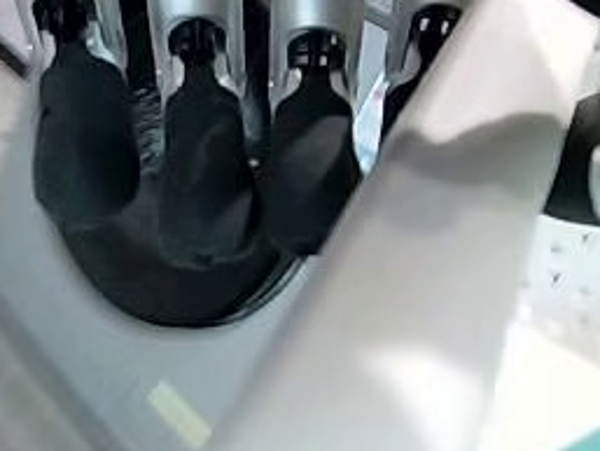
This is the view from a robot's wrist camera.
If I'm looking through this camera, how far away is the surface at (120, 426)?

~92.6 centimeters.

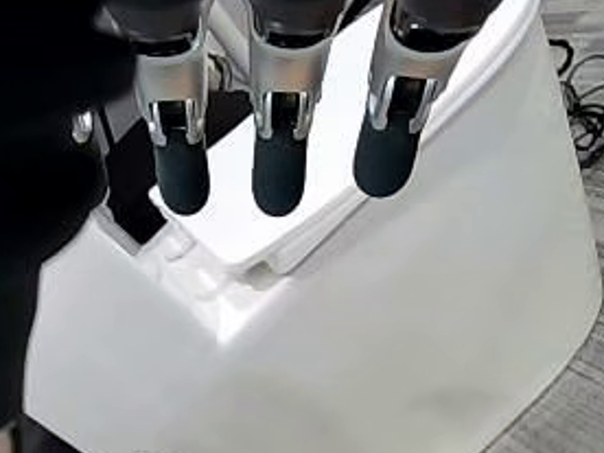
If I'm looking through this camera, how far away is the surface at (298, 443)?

~65.4 centimeters.

